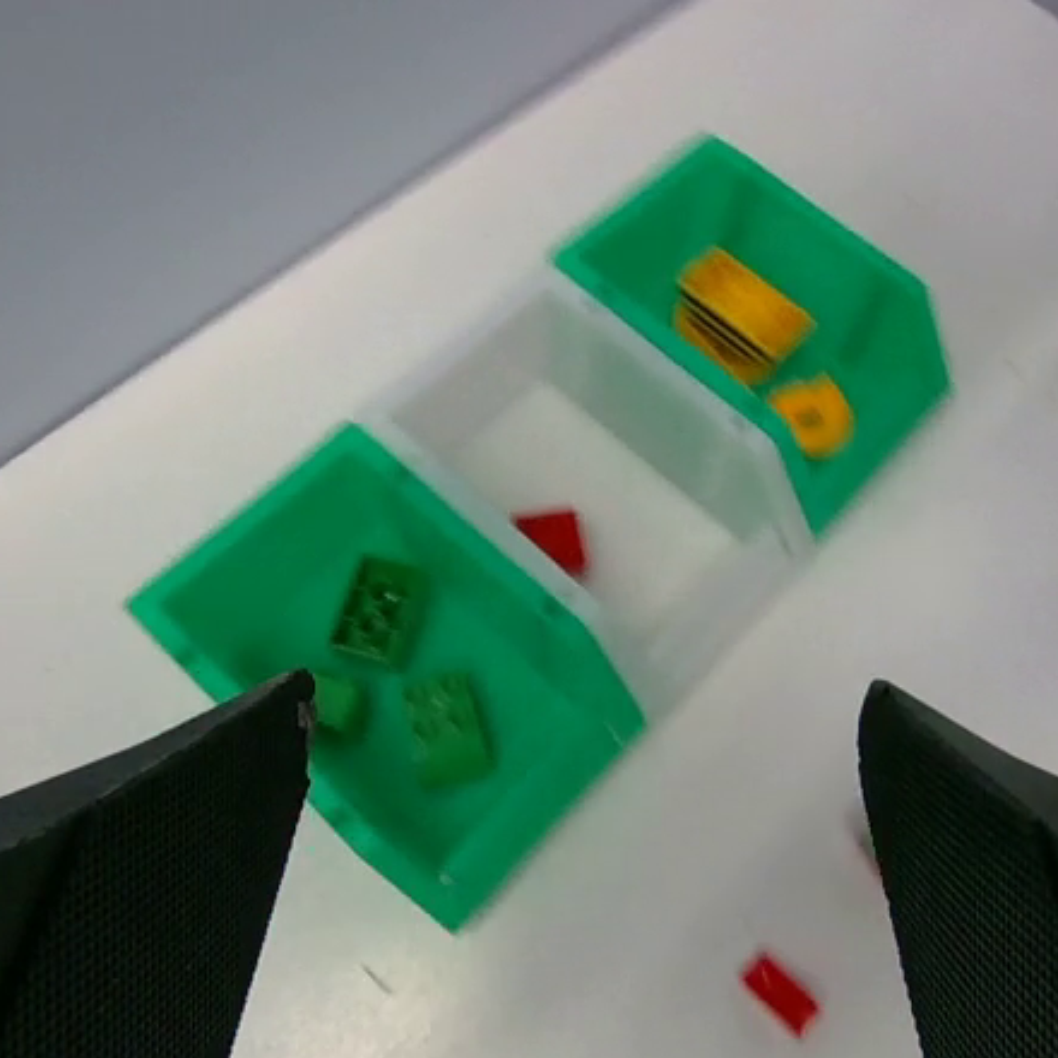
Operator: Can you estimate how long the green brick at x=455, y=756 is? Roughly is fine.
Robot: 5 centimetres.
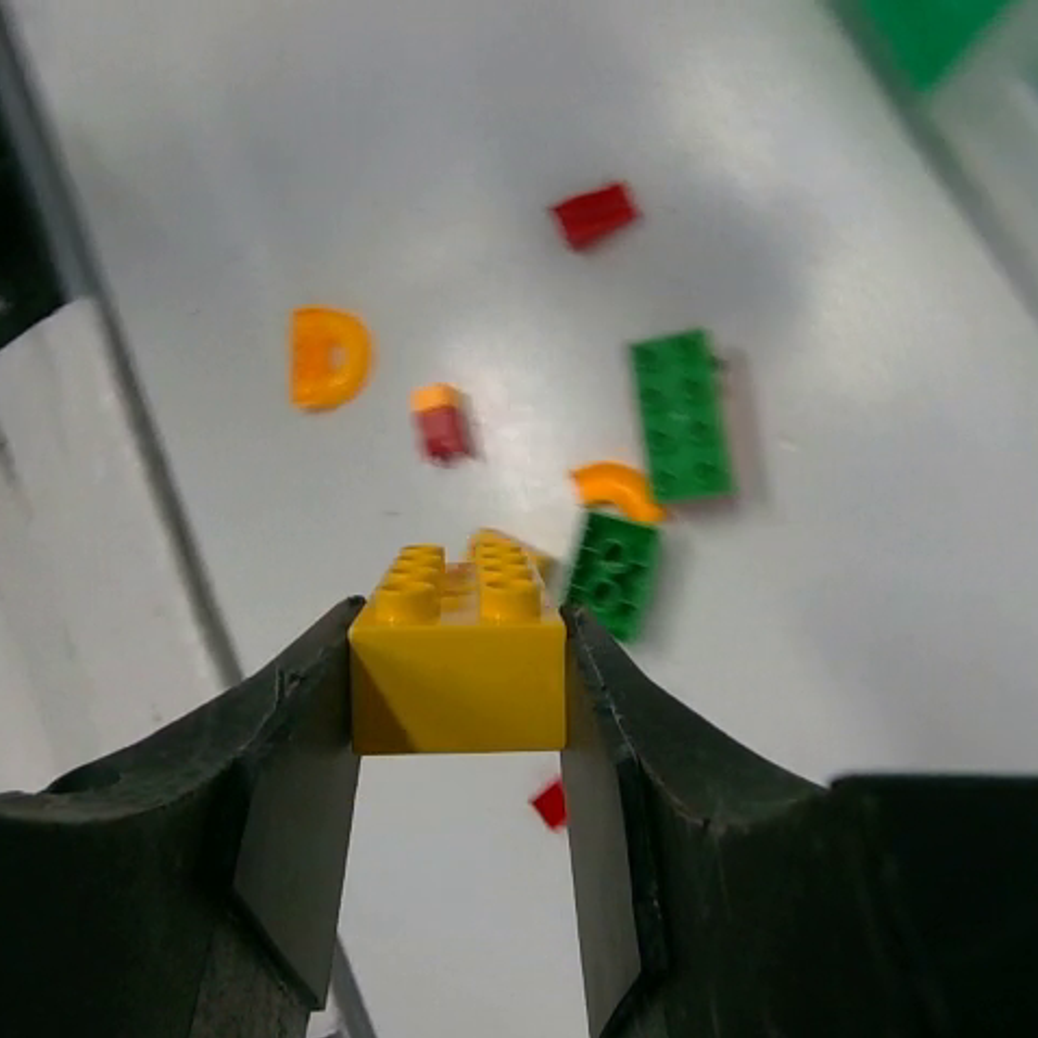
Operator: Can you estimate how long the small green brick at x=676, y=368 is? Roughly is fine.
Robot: 6 centimetres.
